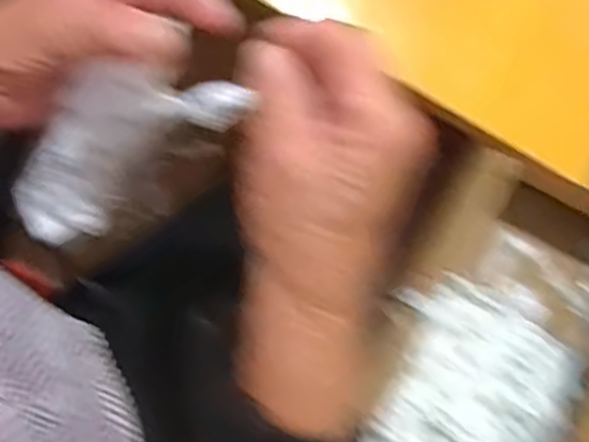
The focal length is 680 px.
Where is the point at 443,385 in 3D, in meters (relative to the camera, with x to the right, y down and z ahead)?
(0.148, 0.174, 0.829)

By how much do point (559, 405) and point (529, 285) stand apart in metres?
0.132

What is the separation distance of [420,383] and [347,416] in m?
0.570

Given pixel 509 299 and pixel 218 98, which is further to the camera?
pixel 509 299

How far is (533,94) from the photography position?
1.463 feet

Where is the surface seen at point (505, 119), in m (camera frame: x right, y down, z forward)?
(0.119, -0.063, 0.444)

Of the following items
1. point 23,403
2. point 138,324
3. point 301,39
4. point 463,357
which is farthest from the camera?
point 463,357

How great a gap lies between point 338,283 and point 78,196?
15.3cm

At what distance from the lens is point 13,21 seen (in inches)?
10.86

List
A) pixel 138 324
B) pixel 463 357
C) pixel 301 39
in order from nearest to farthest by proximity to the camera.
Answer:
pixel 301 39 < pixel 138 324 < pixel 463 357

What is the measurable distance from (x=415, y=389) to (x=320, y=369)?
0.578 metres

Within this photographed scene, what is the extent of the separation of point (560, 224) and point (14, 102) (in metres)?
0.911

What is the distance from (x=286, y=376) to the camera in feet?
0.918

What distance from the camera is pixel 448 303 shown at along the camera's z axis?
878 mm

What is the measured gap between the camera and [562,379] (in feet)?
2.913

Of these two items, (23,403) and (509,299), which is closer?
(23,403)

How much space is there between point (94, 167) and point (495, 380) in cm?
61.6

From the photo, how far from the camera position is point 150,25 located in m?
0.280

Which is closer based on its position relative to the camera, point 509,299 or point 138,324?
point 138,324

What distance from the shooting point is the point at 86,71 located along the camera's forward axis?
29.9 cm

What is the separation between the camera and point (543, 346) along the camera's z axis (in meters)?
0.891

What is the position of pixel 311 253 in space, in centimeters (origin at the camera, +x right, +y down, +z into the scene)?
(0.4, 1.2, 27.3)

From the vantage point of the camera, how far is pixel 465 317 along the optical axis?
883mm
